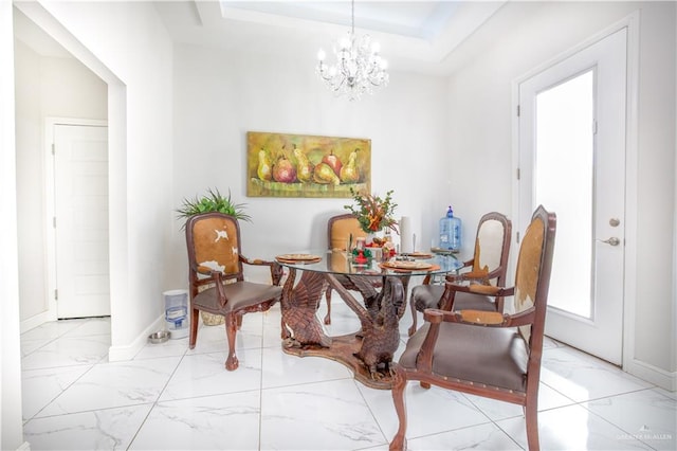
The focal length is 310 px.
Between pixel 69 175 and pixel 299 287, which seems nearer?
pixel 299 287

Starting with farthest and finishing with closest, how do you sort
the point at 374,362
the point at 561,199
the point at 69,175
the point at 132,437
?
the point at 69,175, the point at 561,199, the point at 374,362, the point at 132,437

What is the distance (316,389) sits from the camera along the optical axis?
1.94 metres

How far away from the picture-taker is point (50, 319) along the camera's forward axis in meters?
3.18

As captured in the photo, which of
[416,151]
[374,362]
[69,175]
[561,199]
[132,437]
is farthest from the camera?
[416,151]

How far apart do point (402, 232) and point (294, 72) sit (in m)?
2.47

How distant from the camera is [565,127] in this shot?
2592mm

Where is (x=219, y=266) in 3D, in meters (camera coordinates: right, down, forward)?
(-1.00, 0.34, 2.63)

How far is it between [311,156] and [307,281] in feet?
5.91

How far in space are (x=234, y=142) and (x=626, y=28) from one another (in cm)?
344

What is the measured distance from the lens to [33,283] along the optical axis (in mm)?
3047

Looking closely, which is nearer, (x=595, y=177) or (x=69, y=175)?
(x=595, y=177)

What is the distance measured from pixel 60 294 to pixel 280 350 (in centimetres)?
251

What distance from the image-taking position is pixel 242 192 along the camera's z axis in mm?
3512

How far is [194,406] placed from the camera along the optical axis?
1764 mm

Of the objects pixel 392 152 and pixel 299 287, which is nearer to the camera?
pixel 299 287

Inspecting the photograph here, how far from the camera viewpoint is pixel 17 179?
295 centimetres

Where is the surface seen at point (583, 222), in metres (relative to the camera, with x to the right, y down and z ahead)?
(1.92, -0.02, 2.45)

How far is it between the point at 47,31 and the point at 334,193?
2.63 meters

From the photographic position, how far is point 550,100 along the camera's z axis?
2732 millimetres

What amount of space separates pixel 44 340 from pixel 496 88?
4.93 meters

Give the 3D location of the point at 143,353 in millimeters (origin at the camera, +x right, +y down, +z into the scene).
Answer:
(-1529, 998, 2447)

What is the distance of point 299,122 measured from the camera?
11.9 ft
